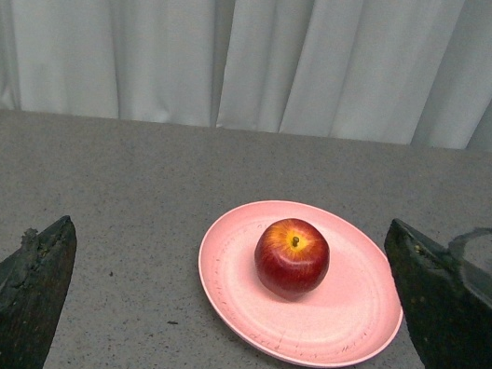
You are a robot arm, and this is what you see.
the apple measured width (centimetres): 7.5
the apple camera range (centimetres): 37.9
